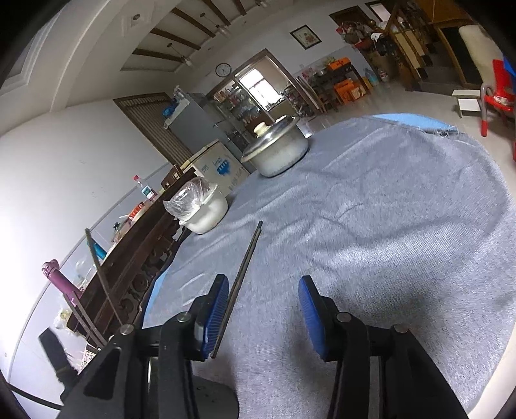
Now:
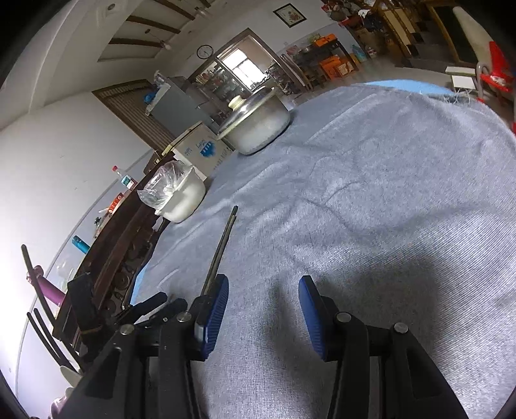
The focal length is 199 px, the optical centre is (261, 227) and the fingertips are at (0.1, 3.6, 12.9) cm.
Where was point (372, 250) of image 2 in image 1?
[370, 251]
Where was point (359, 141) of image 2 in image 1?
[366, 171]
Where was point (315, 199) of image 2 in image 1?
[329, 217]
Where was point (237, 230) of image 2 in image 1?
[263, 241]
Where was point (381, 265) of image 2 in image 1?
[376, 262]
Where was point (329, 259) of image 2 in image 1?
[340, 258]
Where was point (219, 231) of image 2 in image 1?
[245, 241]
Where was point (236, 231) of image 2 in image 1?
[262, 241]
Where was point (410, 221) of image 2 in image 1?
[398, 231]
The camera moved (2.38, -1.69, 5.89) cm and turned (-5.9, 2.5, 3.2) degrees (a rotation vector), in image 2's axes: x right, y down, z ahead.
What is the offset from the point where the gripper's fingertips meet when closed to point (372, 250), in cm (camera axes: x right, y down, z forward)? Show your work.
In image 1: (370, 251)
Lens distortion: noticeable, but triangulation still works here
With the camera's turn undone = (370, 251) rotated by (5.9, -2.5, -3.2) degrees = (359, 224)
Disparity in y = 224 − 250 = -26 px
Pixels from centre = 224 − 227 = -3 px
Depth = (focal length × move down − pixels from centre × move ahead) / disparity = (199 × (-1.69) − (-3) × 5.89) / (-26) = (-336.31 − (-17.67)) / (-26) = -318.64 / (-26) = 12.3 cm
Right of the camera ≈ 7.8 cm
Down from the camera ≈ 1.6 cm
From the fingertips = (right, down, depth) − fingertips = (7.8, 1.6, 12.3) − (0.1, 3.6, 12.9) = (7.7, -2.0, -0.6) cm
Is that point where the fingertips would close? no
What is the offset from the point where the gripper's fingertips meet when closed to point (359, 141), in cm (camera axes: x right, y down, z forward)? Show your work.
In image 1: (366, 171)
Lens distortion: too large to triangulate
Depth ≈ 21.9 cm
Right of the camera ≈ 12.9 cm
Down from the camera ≈ -11.3 cm
From the fingertips = (right, down, depth) − fingertips = (12.9, -11.3, 21.9) − (0.1, 3.6, 12.9) = (12.8, -14.9, 9.0) cm
Is that point where the fingertips would close? no
